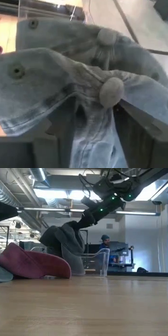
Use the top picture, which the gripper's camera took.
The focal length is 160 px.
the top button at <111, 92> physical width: 1.8 cm
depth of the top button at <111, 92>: 9.1 cm
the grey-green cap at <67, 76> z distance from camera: 9.7 cm
